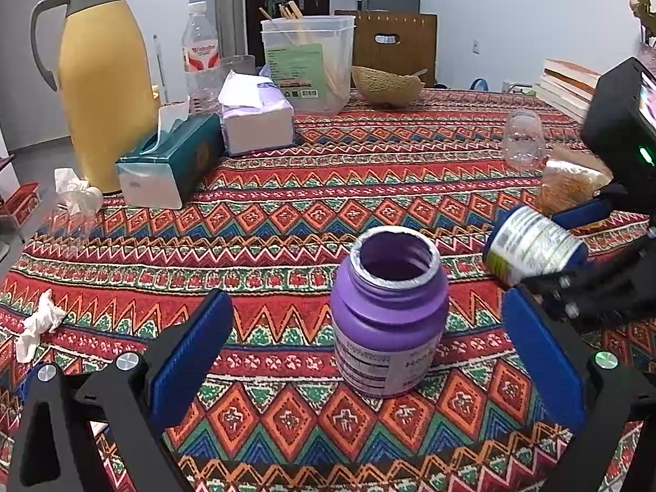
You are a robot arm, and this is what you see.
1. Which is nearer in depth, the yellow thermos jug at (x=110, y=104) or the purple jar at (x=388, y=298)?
The purple jar.
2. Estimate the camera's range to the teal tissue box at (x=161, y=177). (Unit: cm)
31.5 cm.
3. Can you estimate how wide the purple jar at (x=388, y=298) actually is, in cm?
5.7 cm.
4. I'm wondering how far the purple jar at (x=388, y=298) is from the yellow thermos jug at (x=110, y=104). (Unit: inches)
15.7 in.
